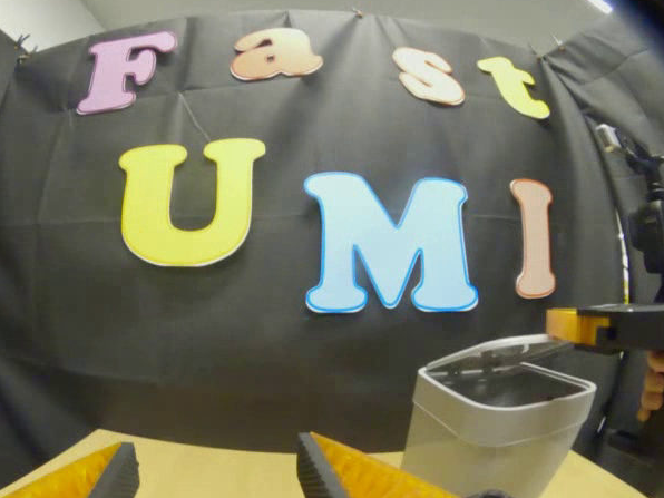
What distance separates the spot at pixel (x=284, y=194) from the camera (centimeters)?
83.2 cm
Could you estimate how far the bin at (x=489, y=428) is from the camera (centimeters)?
34.1 cm
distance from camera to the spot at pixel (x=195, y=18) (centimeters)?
91.9 cm
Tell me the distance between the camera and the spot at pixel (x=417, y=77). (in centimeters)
99.1 cm
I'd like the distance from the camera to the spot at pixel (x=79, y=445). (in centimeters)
55.0 cm
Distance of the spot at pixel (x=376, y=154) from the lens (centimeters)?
89.9 cm
